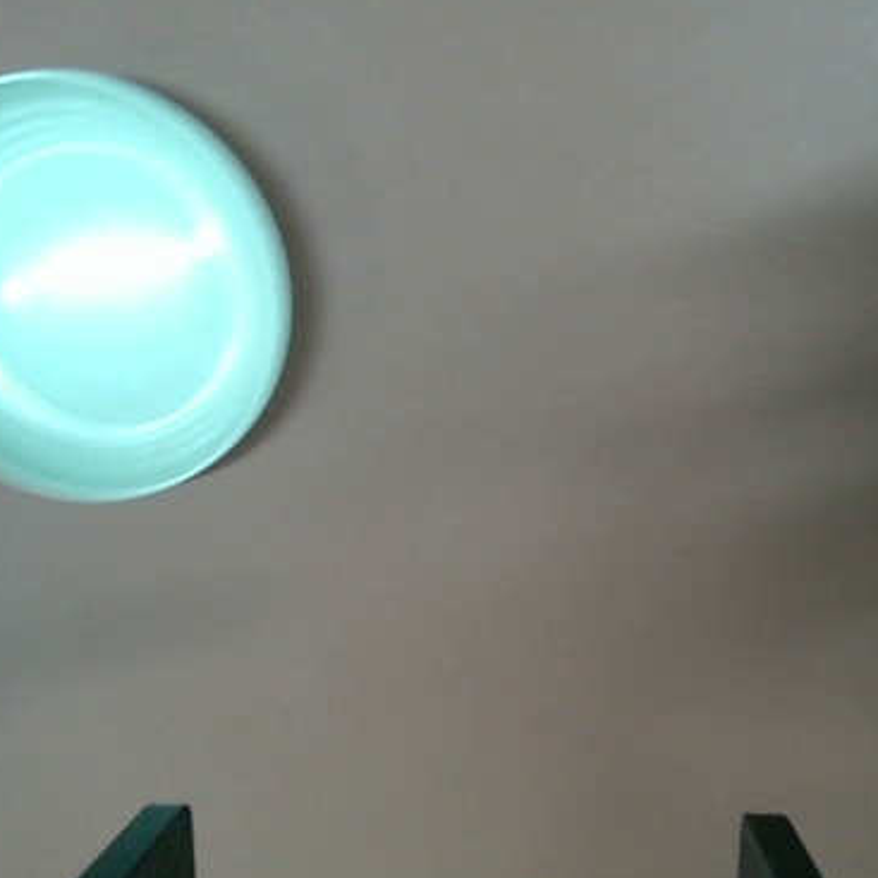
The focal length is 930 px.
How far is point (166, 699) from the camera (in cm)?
53.0
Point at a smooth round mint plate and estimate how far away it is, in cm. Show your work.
Pixel: (75, 278)
Endpoints: (72, 72), (72, 498)
Size in pixels = 498 − 72 = 426 px
Physical size ≈ 20.0 cm
Distance = focal length × physical size / size in pixels = 930 × 20.0 / 426 = 43.7 cm
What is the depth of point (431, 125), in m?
0.44
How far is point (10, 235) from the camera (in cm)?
44.8
